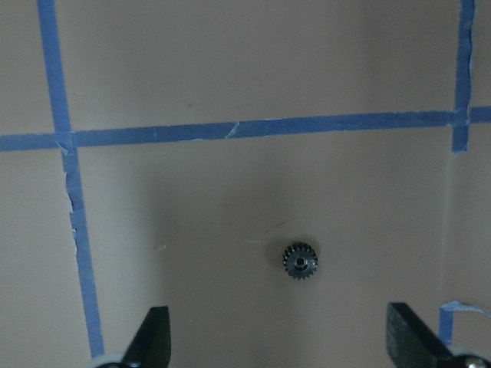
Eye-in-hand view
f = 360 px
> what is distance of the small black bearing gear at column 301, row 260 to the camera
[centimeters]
approx. 22.9 cm
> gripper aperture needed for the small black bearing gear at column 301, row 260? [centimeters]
approx. 2.2 cm
